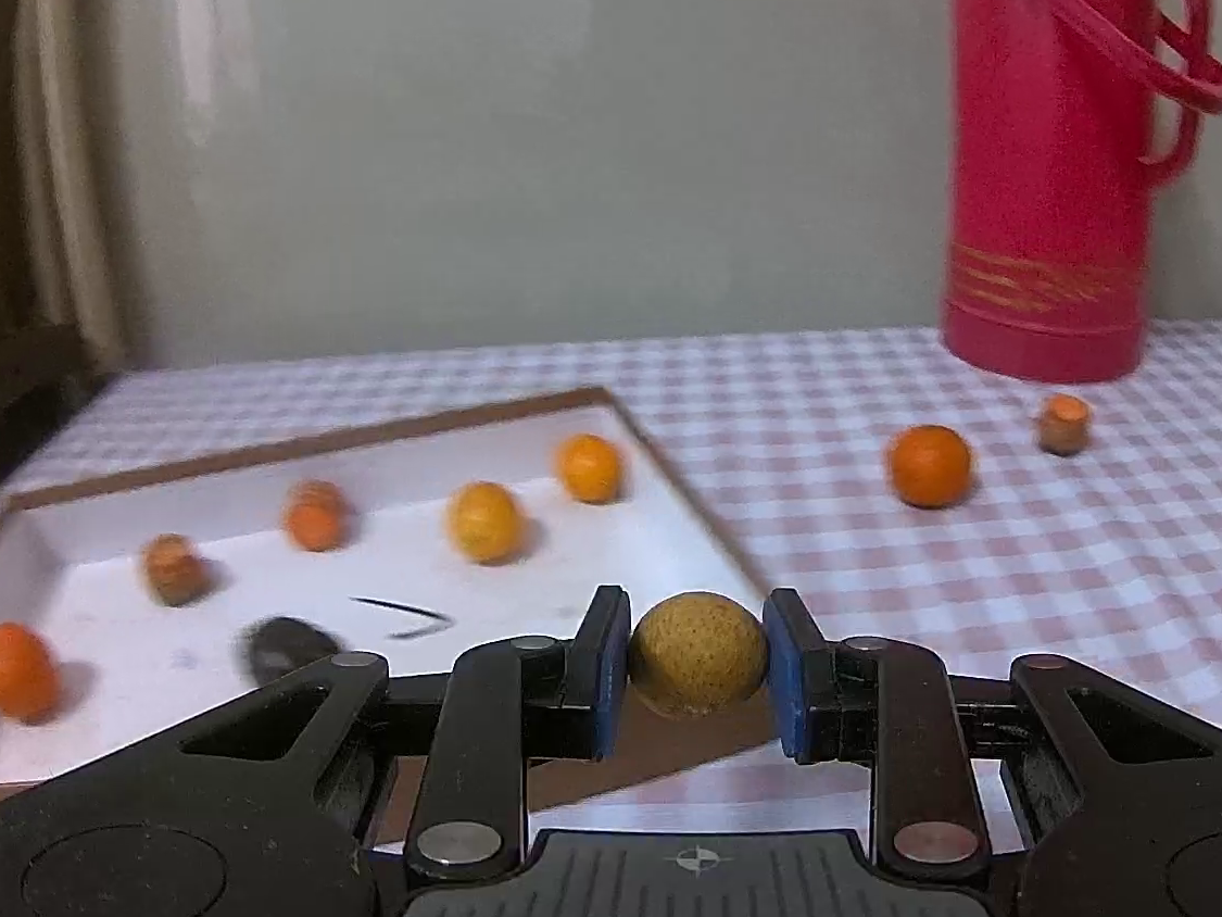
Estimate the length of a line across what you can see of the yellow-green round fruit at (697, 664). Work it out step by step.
Physical span ≈ 2.1 cm
Edges: (697, 592), (697, 716)
Span in the image = 716 - 592 = 124 px
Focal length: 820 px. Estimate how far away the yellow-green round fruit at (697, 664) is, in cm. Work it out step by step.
Distance from the camera = focal length · physical span / span in the image = 820 · 2.1 / 124 = 13.9 cm
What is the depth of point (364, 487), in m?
0.37
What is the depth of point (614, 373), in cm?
54.7
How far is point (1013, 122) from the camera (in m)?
0.46
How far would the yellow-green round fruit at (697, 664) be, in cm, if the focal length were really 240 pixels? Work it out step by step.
Distance from the camera = focal length · physical span / span in the image = 240 · 2.1 / 124 = 4.1 cm
